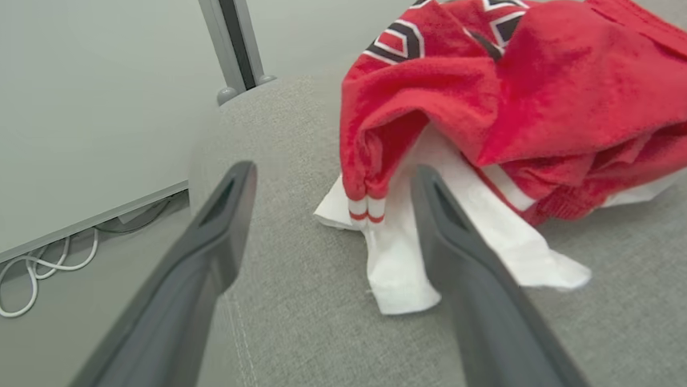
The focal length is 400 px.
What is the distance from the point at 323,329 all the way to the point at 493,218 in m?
0.105

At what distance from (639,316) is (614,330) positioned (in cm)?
1.5

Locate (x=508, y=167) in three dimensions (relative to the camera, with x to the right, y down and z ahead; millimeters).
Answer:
(76, -12, 181)

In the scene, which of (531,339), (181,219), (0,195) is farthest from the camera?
(181,219)

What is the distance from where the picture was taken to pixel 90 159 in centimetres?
66.3

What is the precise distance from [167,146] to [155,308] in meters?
0.721

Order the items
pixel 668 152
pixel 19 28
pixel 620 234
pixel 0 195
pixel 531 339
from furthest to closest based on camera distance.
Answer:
pixel 0 195 → pixel 19 28 → pixel 620 234 → pixel 668 152 → pixel 531 339

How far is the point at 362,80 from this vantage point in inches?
7.19

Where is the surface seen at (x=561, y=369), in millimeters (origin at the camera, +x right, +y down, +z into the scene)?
(32, 26, 60)

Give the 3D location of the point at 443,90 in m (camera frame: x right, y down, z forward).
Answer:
(0.045, -0.047, 0.176)

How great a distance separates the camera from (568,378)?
0.059 metres

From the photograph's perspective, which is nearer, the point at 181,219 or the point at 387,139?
the point at 387,139

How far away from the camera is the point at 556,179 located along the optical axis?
17.2cm

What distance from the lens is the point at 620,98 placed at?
0.544ft

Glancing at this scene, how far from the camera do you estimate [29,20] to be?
508 mm

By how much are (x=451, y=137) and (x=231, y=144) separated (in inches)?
9.83

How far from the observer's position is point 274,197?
291mm

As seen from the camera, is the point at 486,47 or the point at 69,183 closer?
the point at 486,47

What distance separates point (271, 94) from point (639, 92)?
33.9 cm

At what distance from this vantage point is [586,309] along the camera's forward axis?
0.629 feet

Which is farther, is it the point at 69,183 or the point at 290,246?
the point at 69,183

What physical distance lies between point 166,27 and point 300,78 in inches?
12.34

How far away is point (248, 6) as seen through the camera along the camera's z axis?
633 millimetres
